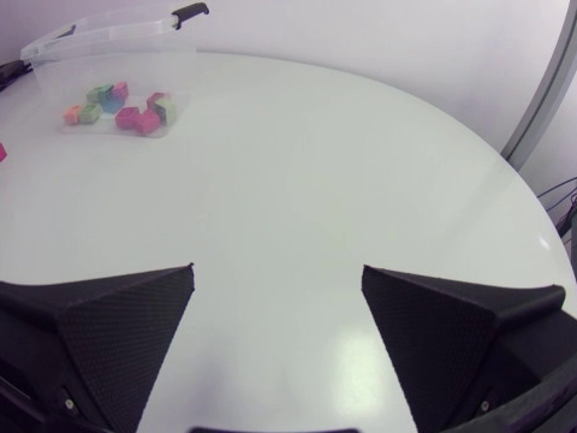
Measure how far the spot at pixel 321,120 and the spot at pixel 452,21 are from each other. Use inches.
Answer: 19.8 inches
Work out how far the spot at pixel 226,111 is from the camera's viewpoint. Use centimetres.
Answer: 42.8 centimetres
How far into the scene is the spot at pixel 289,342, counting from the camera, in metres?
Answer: 0.220 metres
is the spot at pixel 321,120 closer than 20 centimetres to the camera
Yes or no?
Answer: no
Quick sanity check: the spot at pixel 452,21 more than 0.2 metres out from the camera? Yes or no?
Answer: yes
